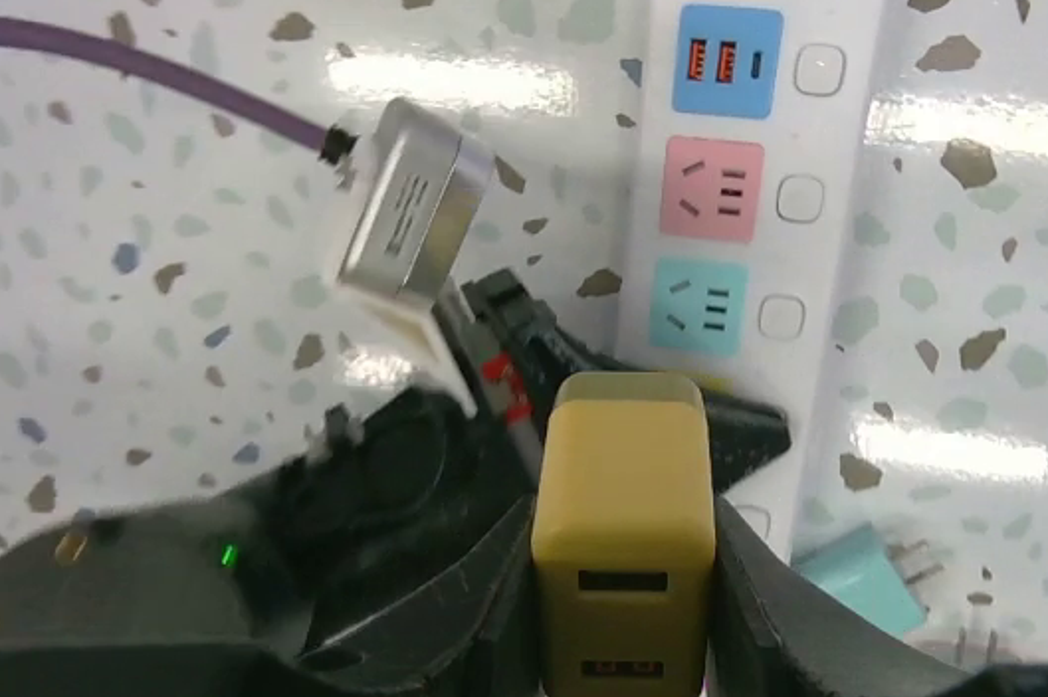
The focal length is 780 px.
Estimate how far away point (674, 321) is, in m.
0.293
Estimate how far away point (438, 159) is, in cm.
18.5
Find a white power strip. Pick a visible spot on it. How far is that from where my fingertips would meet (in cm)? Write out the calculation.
Where the fingertips would meet: at (626, 516), depth ≈ 14.9 cm
White power strip: at (761, 48), depth ≈ 26.0 cm
Forward = object depth - fingertip depth = 26.0 - 14.9 = 11.1 cm
Right of the fingertips ≈ 4.4 cm
Down from the fingertips ≈ -14.3 cm
Total distance = sqrt(forward^2 + right^2 + down^2) = sqrt(11.1^2 + 4.4^2 + (-14.3)^2) = 18.6 cm
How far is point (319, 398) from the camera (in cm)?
35.9
